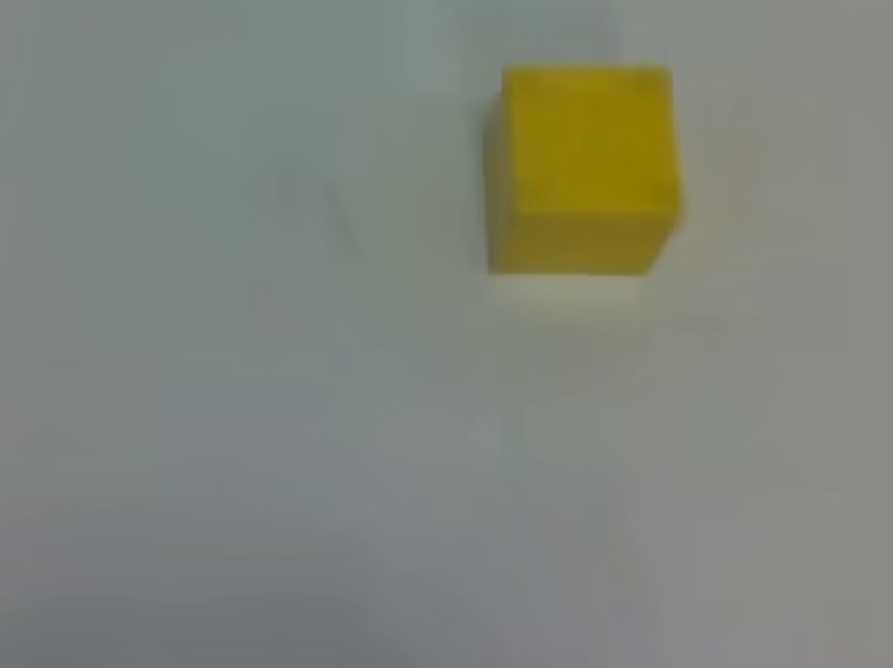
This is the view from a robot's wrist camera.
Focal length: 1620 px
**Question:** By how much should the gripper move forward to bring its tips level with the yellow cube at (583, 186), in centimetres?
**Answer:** 23.6 centimetres.

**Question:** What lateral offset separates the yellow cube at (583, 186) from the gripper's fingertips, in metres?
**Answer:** Right by 0.053 metres.

